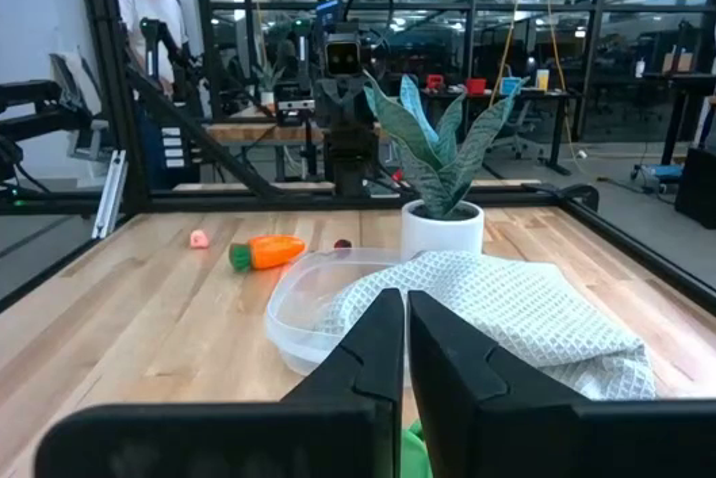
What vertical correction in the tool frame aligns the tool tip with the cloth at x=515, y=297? Down 12.6 centimetres.
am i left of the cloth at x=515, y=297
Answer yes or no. Yes.
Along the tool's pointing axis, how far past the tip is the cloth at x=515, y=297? 23.5 centimetres.
